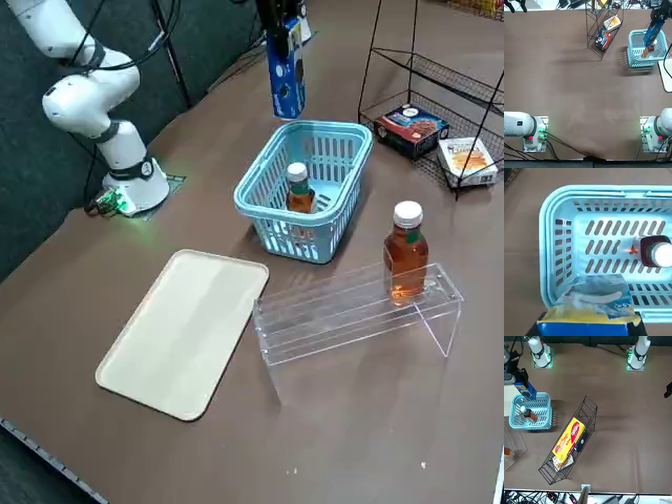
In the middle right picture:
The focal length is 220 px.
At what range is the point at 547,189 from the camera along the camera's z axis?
0.55 meters

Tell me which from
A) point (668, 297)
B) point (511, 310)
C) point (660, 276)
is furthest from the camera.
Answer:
point (511, 310)

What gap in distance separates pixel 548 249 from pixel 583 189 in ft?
0.38

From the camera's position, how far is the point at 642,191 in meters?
0.37

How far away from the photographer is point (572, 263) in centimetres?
54.3

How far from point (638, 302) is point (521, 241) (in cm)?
32.3

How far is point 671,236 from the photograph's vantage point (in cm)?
53.7

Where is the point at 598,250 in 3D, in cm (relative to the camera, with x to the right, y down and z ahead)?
(2.6, -0.3, 55.2)

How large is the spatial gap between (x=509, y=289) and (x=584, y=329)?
508mm

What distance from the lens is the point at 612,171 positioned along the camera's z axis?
0.54 meters

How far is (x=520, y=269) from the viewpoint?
574 millimetres

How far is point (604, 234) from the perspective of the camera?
1.795ft

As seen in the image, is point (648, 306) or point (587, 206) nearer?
point (648, 306)

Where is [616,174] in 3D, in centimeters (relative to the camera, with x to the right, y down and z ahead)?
(6.8, -18.6, 53.5)

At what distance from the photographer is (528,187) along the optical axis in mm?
553

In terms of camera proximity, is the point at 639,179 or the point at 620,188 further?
the point at 639,179

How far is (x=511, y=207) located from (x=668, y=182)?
0.39 m

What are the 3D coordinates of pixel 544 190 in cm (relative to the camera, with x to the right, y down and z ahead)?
(-10.4, -14.9, 55.0)

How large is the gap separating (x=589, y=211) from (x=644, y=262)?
0.19 meters

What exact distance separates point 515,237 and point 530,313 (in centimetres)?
19.6

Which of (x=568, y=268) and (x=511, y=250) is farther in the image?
(x=511, y=250)

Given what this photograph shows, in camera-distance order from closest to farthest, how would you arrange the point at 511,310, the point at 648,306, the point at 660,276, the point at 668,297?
the point at 648,306 → the point at 668,297 → the point at 660,276 → the point at 511,310

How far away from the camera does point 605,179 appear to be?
1.763 feet
